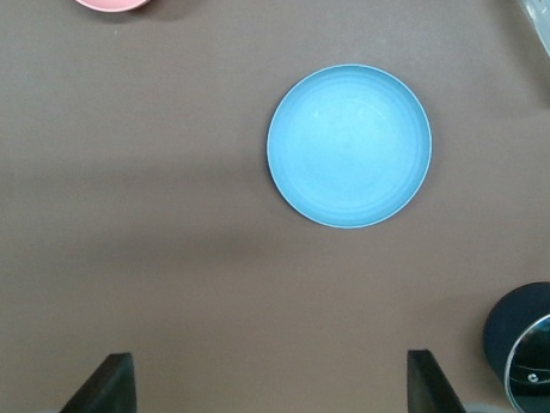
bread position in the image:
Bread not visible.
